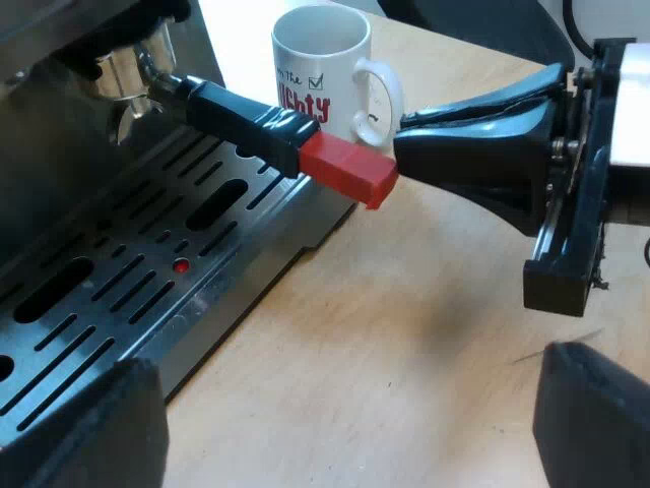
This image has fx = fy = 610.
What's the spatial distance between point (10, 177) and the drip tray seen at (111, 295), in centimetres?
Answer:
9.0 cm
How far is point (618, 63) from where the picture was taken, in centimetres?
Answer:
23.2 cm
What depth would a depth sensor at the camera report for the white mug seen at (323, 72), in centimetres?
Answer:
48.1 cm
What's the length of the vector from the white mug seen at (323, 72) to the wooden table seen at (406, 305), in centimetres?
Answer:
19.3 cm
